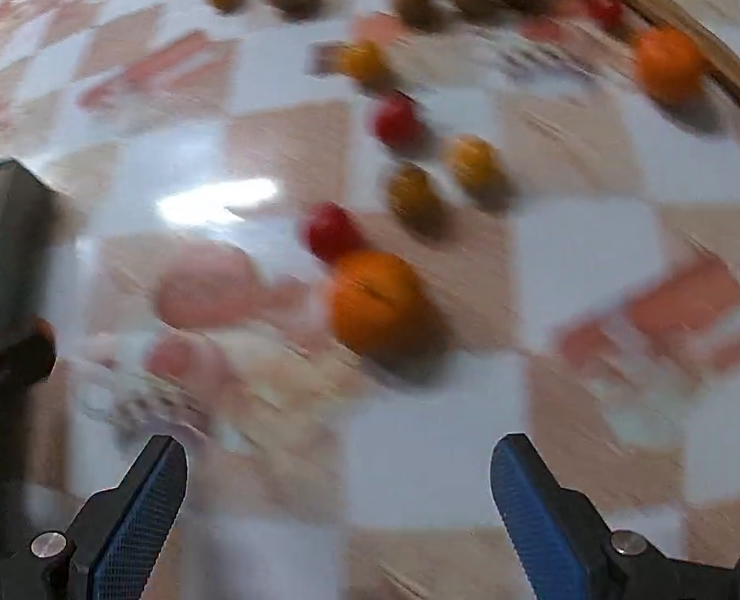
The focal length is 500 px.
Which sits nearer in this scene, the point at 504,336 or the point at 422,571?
the point at 422,571

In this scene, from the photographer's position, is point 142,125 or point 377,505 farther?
point 142,125

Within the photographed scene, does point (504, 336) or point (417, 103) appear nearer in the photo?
point (504, 336)

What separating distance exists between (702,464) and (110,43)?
0.412m

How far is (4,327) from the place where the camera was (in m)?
0.208

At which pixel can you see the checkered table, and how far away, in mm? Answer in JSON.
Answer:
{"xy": [594, 278], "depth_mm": 185}

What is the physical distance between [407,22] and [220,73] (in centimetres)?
10.7

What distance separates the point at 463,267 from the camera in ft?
0.637

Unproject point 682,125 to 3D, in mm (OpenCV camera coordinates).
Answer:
(154, -86, 200)

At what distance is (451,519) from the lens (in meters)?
0.165

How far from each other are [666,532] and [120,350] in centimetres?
24.0

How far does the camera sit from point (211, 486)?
0.181 meters

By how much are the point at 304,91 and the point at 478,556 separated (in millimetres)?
222

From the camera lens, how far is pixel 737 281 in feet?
0.570

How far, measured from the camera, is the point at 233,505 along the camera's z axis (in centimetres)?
17.7

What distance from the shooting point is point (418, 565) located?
0.161m

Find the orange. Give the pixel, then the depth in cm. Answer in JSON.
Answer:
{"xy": [376, 300], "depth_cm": 16.5}

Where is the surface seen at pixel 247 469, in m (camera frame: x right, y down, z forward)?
(-0.047, 0.065, 0.181)

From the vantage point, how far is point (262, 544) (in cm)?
17.1
